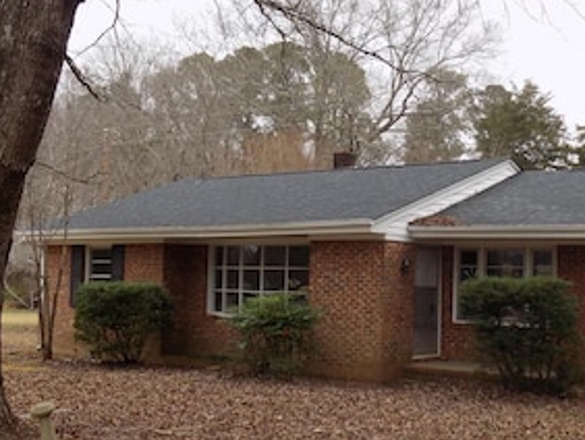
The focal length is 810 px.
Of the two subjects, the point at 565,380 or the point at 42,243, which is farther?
the point at 42,243

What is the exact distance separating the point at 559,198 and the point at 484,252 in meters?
1.41

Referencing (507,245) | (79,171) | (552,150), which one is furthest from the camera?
(552,150)

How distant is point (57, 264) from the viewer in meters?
16.6

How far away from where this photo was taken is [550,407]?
9.32 meters

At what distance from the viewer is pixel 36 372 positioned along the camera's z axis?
12.4 meters

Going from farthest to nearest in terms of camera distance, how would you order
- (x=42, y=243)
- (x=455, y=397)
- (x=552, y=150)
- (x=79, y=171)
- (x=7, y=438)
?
(x=552, y=150)
(x=79, y=171)
(x=42, y=243)
(x=455, y=397)
(x=7, y=438)

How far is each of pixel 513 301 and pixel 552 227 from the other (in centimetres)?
121

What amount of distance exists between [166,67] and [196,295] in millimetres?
17724

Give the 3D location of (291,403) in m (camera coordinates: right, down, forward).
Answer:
(0.00, 2.11, 9.26)

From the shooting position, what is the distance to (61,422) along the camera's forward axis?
299 inches

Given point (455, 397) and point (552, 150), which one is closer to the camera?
point (455, 397)

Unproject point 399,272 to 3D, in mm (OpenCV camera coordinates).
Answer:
(1583, 784, 11878)

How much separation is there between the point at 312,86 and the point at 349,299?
61.3 feet

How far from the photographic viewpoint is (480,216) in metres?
12.0

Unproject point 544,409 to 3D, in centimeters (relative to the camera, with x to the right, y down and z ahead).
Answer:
(295, 222, 915)

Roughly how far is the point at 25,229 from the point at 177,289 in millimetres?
4629

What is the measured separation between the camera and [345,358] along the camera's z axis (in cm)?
1177

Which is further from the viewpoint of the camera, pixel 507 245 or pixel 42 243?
pixel 42 243

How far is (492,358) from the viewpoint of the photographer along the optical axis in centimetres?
1052

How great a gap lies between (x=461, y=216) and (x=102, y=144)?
16788mm

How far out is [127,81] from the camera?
8.62 meters

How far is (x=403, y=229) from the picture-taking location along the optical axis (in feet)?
39.0
